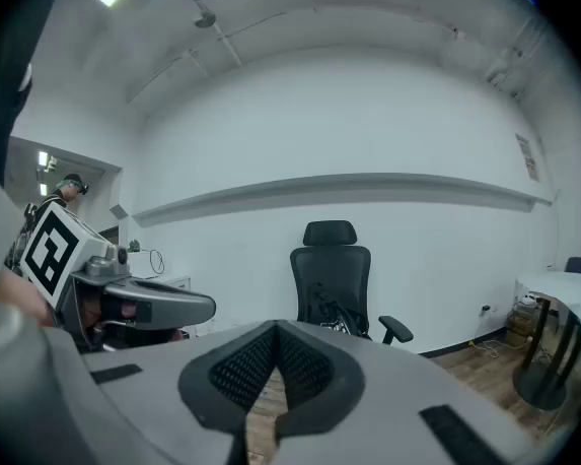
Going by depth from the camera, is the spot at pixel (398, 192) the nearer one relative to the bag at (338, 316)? no
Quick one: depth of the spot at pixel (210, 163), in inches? The camera sees the spot at pixel (210, 163) at a depth of 42.5 in.
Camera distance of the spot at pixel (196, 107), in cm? The z-distance from the camera to the spot at pixel (196, 107) is 118.2 cm.
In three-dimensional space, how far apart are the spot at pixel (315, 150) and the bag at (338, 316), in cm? A string stretched from the spot at pixel (315, 150) to the bag at (338, 316) would measure 100.4 cm.
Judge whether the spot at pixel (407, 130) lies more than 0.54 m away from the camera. yes
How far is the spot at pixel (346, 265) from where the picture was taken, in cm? The spot at pixel (346, 265) sits 93.2 cm from the camera.
